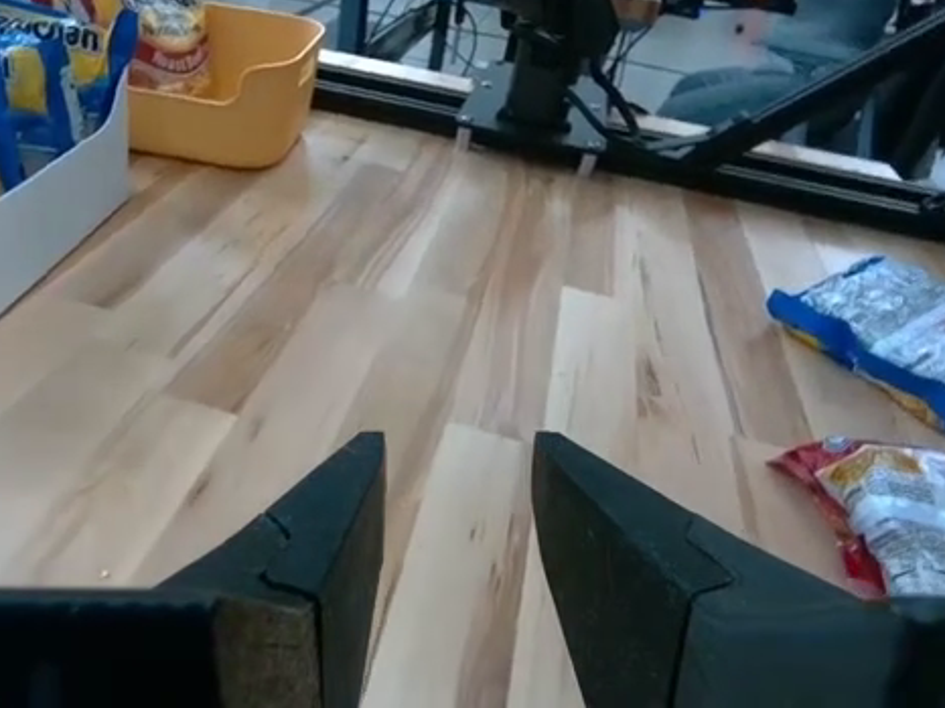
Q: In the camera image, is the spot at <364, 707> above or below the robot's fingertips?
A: below
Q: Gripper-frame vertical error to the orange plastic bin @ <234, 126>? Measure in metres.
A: up by 0.045
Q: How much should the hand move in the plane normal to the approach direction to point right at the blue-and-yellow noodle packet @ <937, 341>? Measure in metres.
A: right by 0.278, down by 0.062
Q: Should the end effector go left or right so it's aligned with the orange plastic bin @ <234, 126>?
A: left
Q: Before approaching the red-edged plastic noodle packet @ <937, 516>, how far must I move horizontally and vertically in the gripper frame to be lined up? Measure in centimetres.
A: right by 19.0, down by 8.8
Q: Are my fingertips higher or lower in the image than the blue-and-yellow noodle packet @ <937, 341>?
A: lower
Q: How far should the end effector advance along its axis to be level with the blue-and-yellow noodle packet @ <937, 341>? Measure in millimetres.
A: 238
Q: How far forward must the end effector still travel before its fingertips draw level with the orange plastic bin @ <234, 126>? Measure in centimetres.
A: 36.5
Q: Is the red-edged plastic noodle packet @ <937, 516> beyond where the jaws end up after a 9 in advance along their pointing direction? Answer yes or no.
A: no
